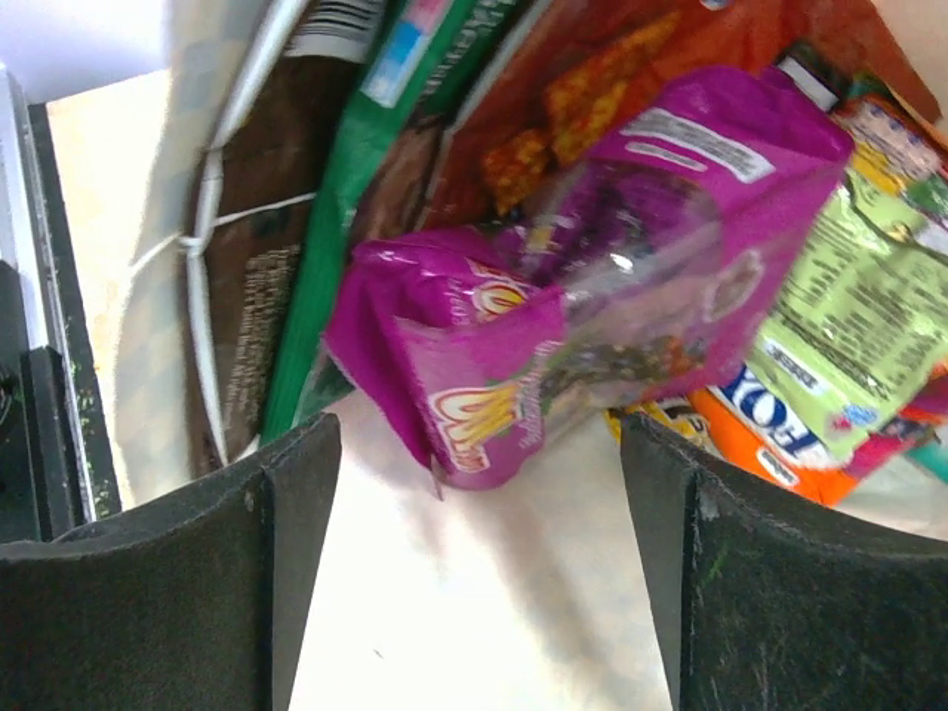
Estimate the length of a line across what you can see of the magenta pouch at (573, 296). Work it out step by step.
Real span ≈ 16.5 cm
Opposite edges: (376, 400), (848, 154)
Apparent span = √((848 - 376)² + (400 - 154)²) = 532 px
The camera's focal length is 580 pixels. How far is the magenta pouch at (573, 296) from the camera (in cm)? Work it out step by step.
Depth = focal length × real span / apparent span = 580 × 16.5 / 532 = 18.0 cm
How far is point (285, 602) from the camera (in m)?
0.11
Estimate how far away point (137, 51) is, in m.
0.46
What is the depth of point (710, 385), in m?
0.26
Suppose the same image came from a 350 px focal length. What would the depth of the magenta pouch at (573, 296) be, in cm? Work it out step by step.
Depth = focal length × real span / apparent span = 350 × 16.5 / 532 = 10.9 cm
